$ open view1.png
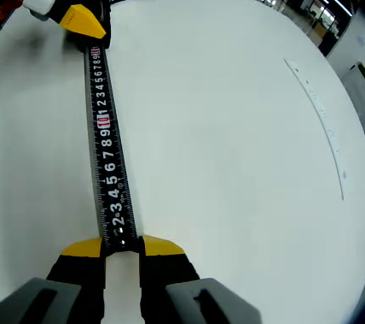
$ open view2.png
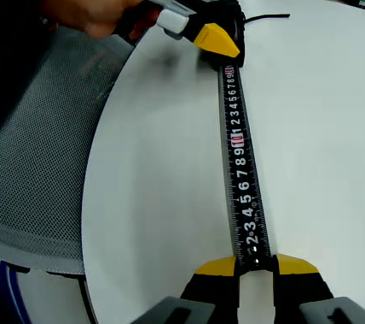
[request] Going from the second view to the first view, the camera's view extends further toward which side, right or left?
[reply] right
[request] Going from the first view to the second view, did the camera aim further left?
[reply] yes
